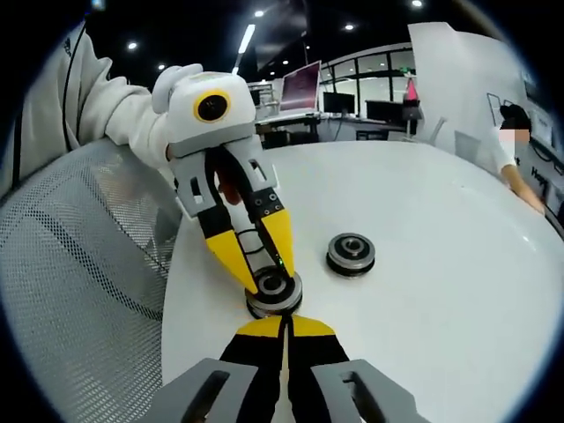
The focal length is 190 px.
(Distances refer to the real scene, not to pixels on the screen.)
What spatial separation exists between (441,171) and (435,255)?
41.4cm

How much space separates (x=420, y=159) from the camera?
466 millimetres

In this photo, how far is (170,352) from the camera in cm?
9.6

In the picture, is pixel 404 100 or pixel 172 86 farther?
pixel 404 100

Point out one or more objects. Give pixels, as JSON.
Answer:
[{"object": "rubber ring", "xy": [257, 302]}]

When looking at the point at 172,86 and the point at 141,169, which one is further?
the point at 141,169

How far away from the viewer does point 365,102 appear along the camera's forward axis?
2.57m

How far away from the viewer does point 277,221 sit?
13.2 cm

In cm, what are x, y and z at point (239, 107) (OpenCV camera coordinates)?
(-3.5, -9.0, 12.1)

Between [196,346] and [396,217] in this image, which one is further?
[396,217]

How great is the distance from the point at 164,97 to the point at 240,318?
0.18 m

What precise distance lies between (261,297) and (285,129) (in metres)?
3.53

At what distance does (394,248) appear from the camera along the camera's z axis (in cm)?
16.9

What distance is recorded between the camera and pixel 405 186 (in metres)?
0.29

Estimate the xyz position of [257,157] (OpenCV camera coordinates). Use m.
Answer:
(-0.023, -0.057, 0.151)

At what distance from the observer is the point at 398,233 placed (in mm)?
186

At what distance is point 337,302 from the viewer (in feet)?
0.42

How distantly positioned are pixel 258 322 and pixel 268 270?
4.8 cm
